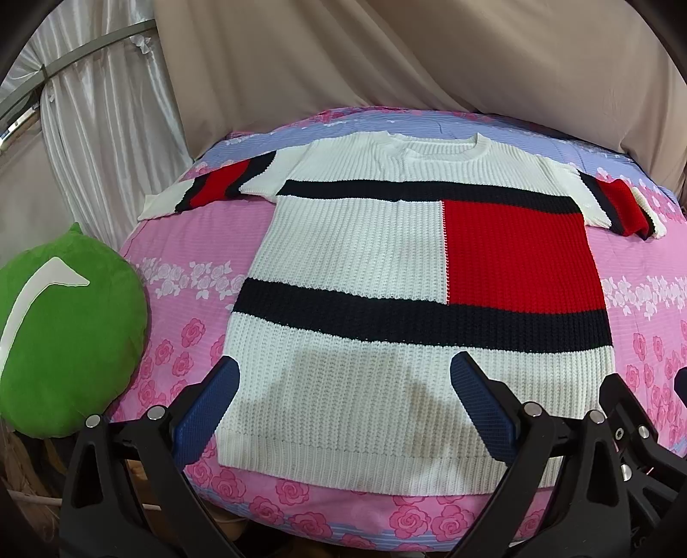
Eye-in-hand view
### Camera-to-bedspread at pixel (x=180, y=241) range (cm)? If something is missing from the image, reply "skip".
38.0

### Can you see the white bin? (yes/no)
No

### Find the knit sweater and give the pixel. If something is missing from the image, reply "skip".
(x=365, y=241)

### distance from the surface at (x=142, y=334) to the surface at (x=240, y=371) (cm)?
17.1

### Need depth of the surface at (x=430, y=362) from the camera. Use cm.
21.5

